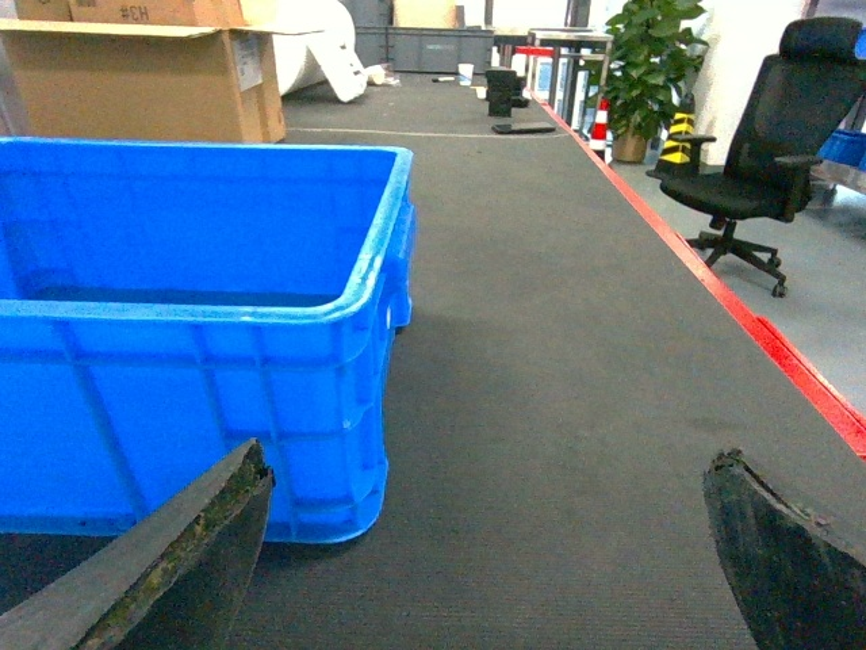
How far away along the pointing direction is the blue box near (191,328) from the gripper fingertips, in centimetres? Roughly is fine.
Something like 14 cm.
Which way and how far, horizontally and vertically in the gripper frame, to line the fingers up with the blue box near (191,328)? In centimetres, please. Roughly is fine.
The gripper should go 13 cm left and 5 cm down.
